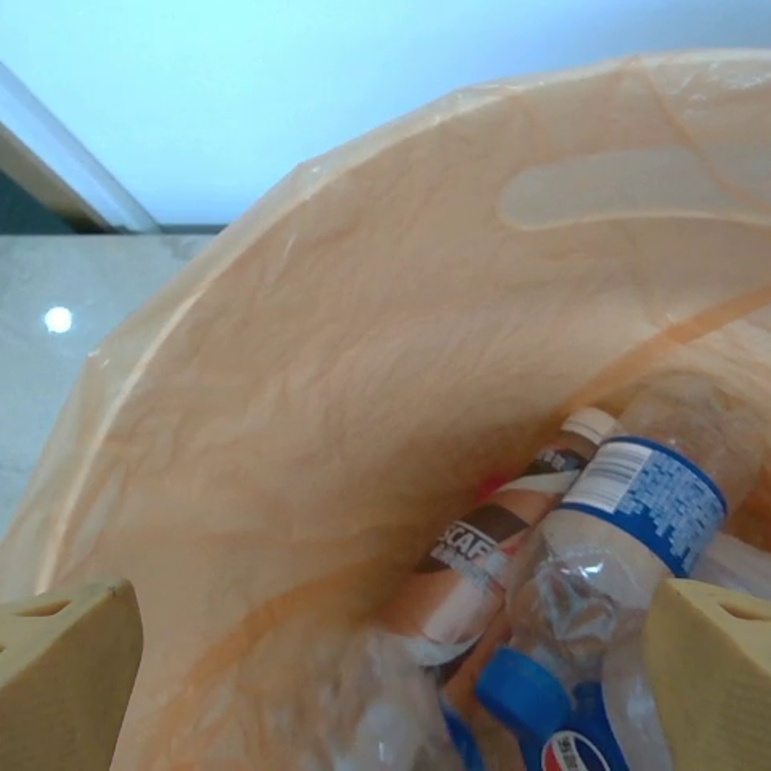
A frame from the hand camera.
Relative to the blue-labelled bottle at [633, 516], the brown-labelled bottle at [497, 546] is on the left in the image.
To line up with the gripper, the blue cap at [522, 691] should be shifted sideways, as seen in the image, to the left.
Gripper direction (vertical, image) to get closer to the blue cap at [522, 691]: down.
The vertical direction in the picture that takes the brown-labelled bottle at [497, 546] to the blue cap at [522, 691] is down.
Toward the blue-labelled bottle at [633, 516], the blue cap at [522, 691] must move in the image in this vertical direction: up.
